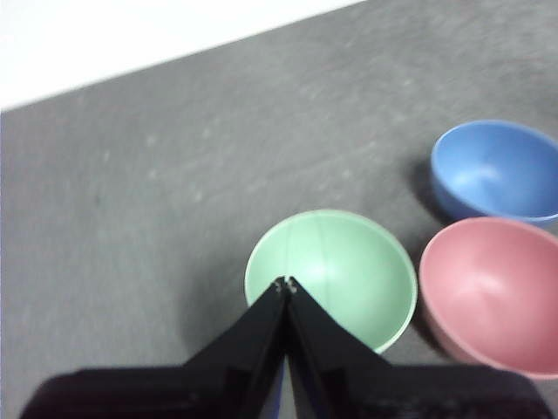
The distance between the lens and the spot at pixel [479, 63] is 68.6 centimetres.
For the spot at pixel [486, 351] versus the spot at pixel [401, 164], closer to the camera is the spot at pixel [486, 351].
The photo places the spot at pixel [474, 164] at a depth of 50.0 centimetres.
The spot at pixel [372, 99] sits 63.7 centimetres from the camera.
